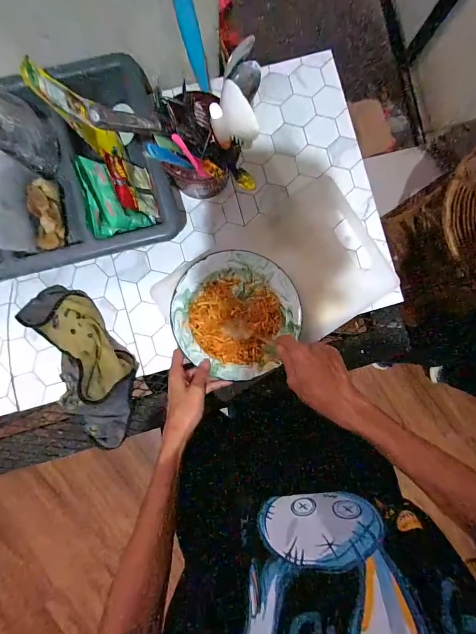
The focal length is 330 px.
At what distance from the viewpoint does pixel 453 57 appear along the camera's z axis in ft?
3.889

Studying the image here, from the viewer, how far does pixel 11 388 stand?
57.6cm

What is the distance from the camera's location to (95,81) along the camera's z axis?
1.713 ft

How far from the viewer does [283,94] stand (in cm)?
60.9

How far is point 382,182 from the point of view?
5.022 feet

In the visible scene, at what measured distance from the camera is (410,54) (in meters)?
1.309

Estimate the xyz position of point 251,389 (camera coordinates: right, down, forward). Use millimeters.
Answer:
(20, 113, 510)

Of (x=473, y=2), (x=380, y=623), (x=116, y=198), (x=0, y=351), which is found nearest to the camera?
(x=380, y=623)

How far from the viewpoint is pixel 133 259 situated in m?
0.595

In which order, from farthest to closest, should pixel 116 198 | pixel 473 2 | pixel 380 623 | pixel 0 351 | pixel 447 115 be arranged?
pixel 447 115 → pixel 473 2 → pixel 0 351 → pixel 116 198 → pixel 380 623

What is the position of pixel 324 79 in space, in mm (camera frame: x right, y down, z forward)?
(162, -447, 615)

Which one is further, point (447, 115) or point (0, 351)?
point (447, 115)

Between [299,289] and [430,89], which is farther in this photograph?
[430,89]

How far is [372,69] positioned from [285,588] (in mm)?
1772

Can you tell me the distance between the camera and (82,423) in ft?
1.881

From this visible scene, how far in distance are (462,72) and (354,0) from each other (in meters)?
0.522

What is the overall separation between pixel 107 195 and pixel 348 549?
1.717 ft

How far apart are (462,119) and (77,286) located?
1473 mm

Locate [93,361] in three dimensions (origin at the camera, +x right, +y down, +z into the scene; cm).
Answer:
(-23.6, 7.2, 53.3)

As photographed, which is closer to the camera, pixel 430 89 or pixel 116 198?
pixel 116 198

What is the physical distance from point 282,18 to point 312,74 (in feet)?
3.870

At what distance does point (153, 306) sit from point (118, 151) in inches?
10.47

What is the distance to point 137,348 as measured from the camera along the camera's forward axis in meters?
0.594
